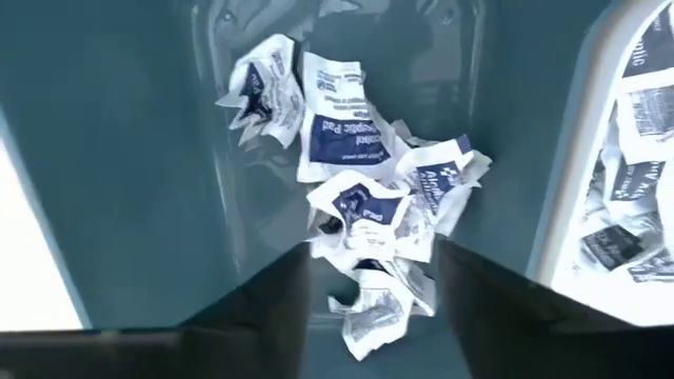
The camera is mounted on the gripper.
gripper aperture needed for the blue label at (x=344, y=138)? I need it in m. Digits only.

0.016

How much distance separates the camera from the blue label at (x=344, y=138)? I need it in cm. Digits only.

12.5

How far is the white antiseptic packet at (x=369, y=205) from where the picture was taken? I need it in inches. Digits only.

5.1

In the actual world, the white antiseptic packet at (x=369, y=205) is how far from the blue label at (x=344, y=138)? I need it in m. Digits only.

0.027

